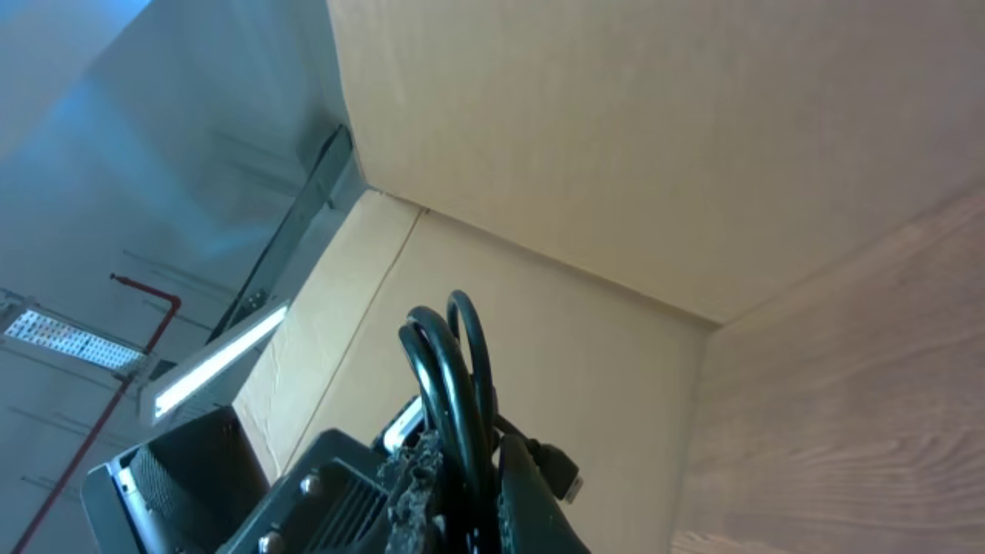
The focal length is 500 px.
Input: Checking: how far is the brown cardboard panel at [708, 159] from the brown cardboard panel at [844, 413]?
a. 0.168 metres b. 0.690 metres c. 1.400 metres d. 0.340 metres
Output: d
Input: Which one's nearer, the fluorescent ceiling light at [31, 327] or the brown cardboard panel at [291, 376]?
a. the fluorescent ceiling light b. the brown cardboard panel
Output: b
